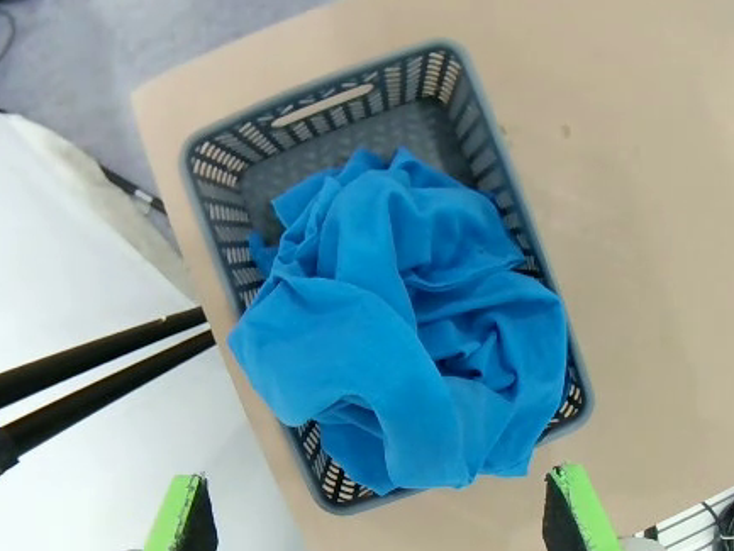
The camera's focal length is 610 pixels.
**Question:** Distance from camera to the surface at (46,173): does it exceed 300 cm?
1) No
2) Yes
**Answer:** 1

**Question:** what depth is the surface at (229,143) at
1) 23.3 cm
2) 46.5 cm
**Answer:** 2

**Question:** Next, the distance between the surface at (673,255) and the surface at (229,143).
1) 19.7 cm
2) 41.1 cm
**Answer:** 2

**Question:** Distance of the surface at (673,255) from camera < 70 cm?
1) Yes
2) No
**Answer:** 1

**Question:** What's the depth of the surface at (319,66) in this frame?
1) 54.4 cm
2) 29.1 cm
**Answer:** 1

